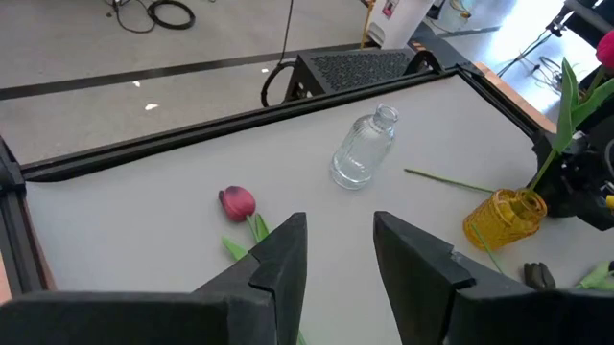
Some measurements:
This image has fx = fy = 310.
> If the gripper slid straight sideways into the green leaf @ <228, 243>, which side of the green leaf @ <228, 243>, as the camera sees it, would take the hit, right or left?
right
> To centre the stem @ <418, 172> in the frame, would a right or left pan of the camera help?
right
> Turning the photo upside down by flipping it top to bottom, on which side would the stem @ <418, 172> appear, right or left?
right
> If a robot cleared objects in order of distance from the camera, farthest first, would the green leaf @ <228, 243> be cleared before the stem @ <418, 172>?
no
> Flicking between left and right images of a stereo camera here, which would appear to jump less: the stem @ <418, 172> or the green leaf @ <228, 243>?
the stem
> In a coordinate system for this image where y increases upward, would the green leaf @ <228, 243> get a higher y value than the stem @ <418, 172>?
no
